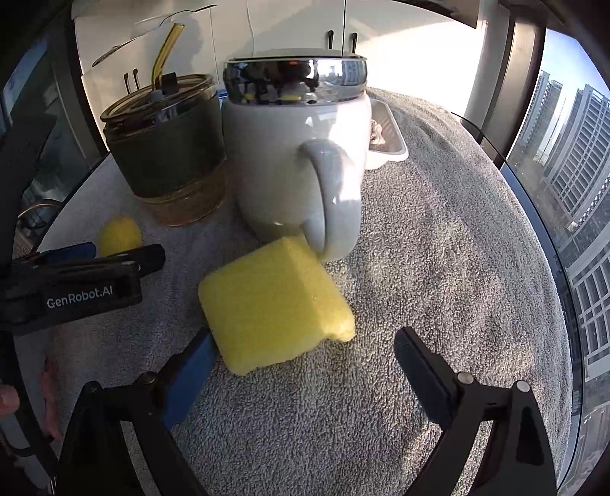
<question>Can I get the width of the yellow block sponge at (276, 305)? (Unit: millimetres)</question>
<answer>64 mm</answer>
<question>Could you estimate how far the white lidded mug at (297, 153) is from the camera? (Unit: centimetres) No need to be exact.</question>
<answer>10 cm</answer>
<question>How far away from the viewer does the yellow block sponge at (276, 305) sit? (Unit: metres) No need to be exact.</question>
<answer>0.11 m</answer>
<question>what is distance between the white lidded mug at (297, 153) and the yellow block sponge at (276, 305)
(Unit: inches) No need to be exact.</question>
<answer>3 in</answer>
